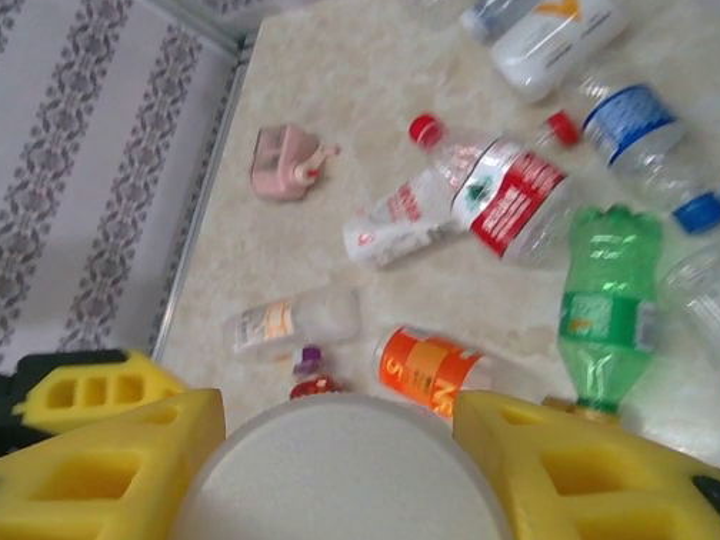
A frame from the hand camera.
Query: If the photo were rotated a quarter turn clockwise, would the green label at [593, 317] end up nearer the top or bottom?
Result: bottom
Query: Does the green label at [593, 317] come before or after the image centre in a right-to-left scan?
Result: before
